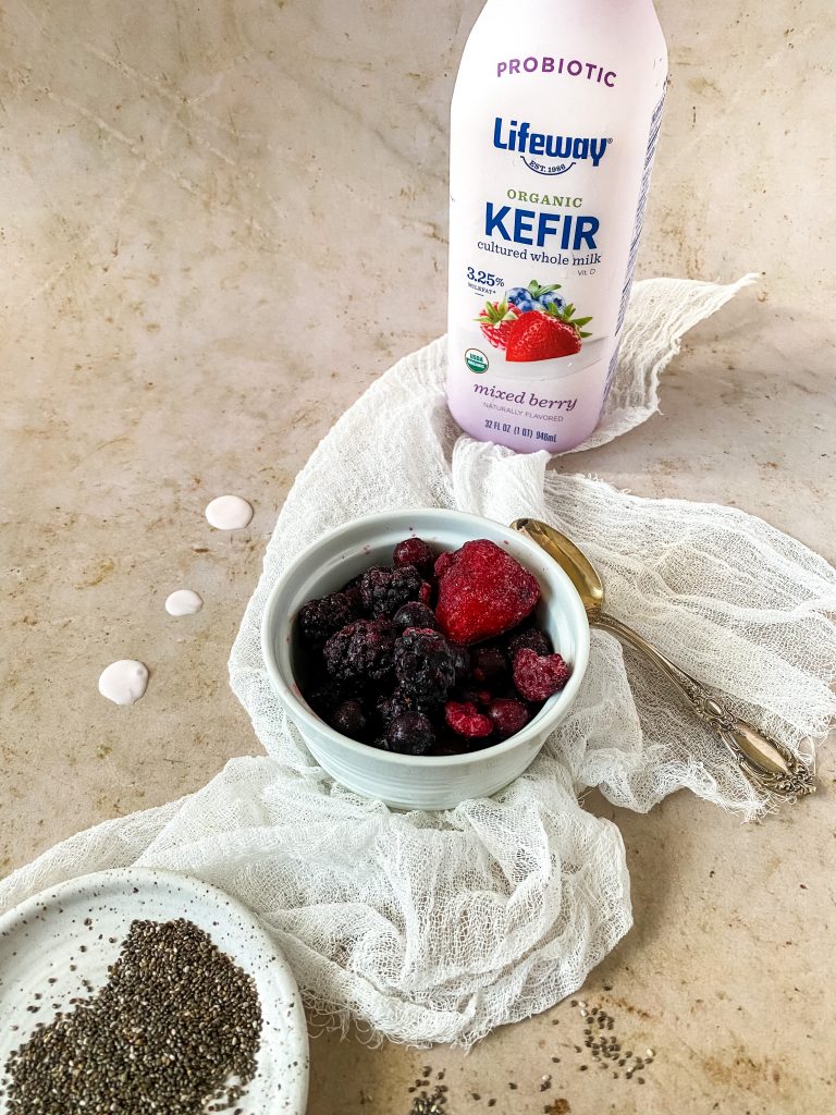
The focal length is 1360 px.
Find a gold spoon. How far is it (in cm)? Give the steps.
Pixel: (702, 701)
Edges: (515, 518), (802, 795)
Size in the image = √((802 - 515)² + (795 - 518)²) = 399 px
Real size ≈ 15.3 cm
Distance = focal length · real size / size in the image = 1360 · 15.3 / 399 = 52.2 cm
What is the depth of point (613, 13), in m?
0.51
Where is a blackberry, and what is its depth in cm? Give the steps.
Pixel: (360, 651)
Edges: (328, 671), (395, 630)
Size in the image = √((395 - 328)² + (671 - 630)²) = 79 px
Real size ≈ 2.7 cm
Distance = focal length · real size / size in the image = 1360 · 2.7 / 79 = 46.5 cm
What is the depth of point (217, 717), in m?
0.55
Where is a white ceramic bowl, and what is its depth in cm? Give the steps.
Pixel: (412, 769)
Edges: (324, 535), (509, 782)
Size in the image = √((509 - 324)² + (782 - 535)²) = 309 px
Real size ≈ 11.0 cm
Distance = focal length · real size / size in the image = 1360 · 11.0 / 309 = 48.4 cm
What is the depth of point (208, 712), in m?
0.55
